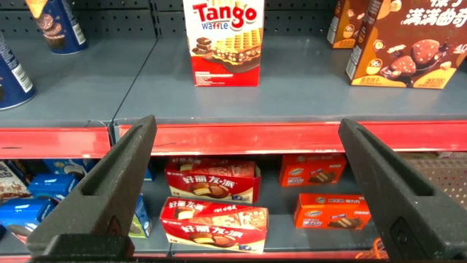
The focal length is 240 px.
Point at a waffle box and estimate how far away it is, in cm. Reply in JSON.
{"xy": [224, 40], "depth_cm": 34.8}
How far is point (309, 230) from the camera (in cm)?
62.4
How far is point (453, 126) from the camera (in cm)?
31.9
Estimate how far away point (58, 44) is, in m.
0.448
